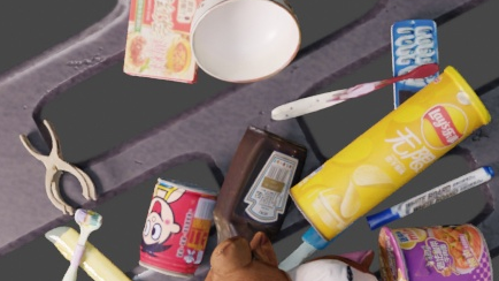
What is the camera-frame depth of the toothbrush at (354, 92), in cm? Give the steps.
Opposite edges: (270, 117), (437, 66)
True size across the line of sight: about 18.5 cm
Apparent size = sqrt((437 - 270)^2 + (117 - 66)^2) = 175 px
Focal length: about 1060 px
Depth = focal length * true size / apparent size = 1060 * 18.5 / 175 = 112.1 cm
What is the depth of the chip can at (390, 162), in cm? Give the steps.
Opposite edges: (307, 220), (474, 89)
True size across the line of sight: about 21.8 cm
Apparent size = sqrt((474 - 307)^2 + (220 - 89)^2) = 212 px
Depth = focal length * true size / apparent size = 1060 * 21.8 / 212 = 109.0 cm
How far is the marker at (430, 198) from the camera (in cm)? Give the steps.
Opposite edges: (367, 225), (493, 170)
True size across the line of sight: about 14.8 cm
Apparent size = sqrt((493 - 367)^2 + (225 - 170)^2) = 137 px
Depth = focal length * true size / apparent size = 1060 * 14.8 / 137 = 114.5 cm
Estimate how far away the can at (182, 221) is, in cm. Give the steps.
Opposite edges: (188, 185), (163, 274)
True size across the line of sight: about 9.7 cm
Apparent size = sqrt((188 - 163)^2 + (274 - 185)^2) = 92 px
Depth = focal length * true size / apparent size = 1060 * 9.7 / 92 = 111.8 cm
